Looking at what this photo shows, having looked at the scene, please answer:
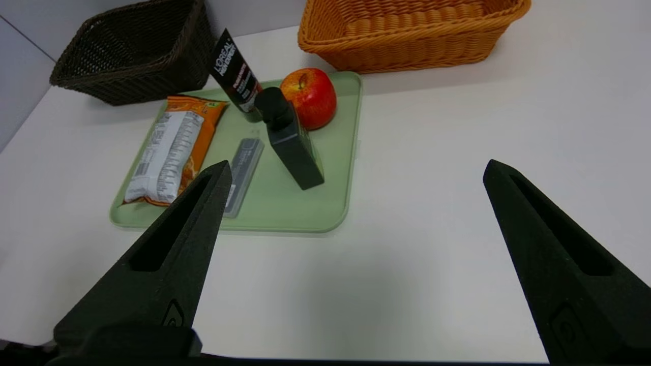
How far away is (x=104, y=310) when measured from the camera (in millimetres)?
63

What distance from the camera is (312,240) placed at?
15.62 inches

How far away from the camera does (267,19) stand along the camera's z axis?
63.5 centimetres

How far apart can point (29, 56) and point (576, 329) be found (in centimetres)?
109.3

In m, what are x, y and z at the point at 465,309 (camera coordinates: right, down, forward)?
(0.131, 0.119, 0.314)

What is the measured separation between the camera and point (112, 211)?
51.5 cm

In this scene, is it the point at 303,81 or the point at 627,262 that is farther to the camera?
the point at 303,81

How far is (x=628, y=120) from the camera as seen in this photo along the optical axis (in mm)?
361

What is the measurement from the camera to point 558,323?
0.076m

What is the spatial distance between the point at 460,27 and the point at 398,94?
0.117 meters

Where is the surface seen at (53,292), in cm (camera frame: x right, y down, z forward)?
(-39.5, 15.4, 47.0)

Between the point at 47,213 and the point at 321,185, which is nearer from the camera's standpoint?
the point at 321,185

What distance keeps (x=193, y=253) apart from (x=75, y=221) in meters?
0.585

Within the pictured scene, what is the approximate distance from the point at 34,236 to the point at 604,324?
2.374 ft

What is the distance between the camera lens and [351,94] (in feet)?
1.628

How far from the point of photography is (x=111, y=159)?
586 mm

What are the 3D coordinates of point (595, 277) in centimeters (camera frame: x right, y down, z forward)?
(5.7, 2.0, 7.0)

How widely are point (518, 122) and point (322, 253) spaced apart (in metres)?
0.284

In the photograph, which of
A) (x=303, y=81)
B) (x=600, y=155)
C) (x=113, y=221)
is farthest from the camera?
(x=113, y=221)

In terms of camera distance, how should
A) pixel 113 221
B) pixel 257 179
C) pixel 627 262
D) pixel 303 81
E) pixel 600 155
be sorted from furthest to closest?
pixel 113 221
pixel 257 179
pixel 303 81
pixel 600 155
pixel 627 262

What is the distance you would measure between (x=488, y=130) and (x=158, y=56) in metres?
0.684

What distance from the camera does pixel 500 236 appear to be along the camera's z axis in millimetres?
338

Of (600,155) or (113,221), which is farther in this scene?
(113,221)
